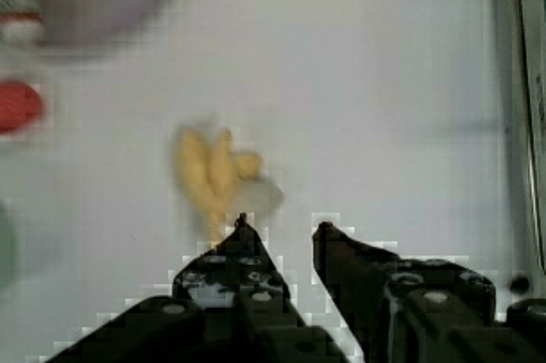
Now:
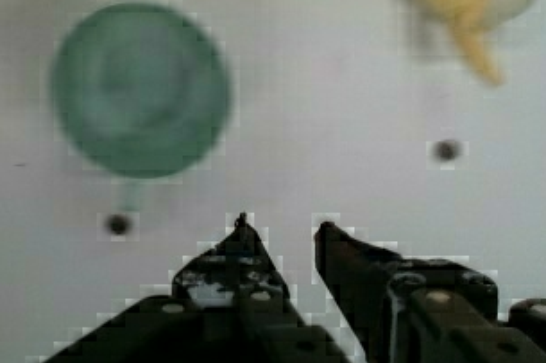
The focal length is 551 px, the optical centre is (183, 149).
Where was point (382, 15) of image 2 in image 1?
out of view
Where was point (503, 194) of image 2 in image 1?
out of view
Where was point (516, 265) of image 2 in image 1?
out of view
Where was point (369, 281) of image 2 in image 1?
on the gripper
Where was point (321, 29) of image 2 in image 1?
out of view
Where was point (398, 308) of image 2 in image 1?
on the gripper
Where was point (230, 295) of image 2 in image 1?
on the gripper
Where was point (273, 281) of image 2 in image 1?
on the gripper
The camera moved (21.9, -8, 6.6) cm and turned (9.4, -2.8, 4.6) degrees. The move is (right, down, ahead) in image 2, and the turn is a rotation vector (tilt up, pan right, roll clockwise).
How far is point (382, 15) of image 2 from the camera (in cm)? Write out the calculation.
In image 1: out of view, so can't triangulate
Depth ~ 46.1 cm
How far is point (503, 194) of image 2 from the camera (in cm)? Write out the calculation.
In image 1: out of view, so can't triangulate
Depth ~ 43.8 cm
